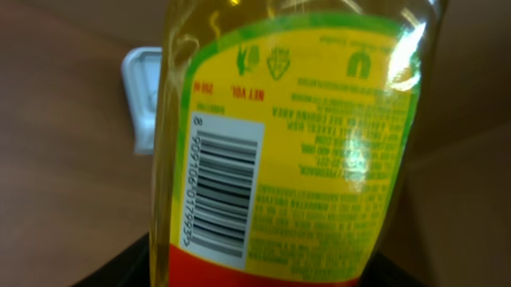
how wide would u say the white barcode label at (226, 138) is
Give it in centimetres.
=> It's about 1.5 centimetres across.
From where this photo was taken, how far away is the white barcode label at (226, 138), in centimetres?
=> About 5.4 centimetres from the camera.
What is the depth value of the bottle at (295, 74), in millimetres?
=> 52 millimetres, roughly.
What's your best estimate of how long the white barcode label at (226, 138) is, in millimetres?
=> Probably 31 millimetres.
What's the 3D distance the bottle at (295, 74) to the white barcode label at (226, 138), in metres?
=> 0.019 metres or so.
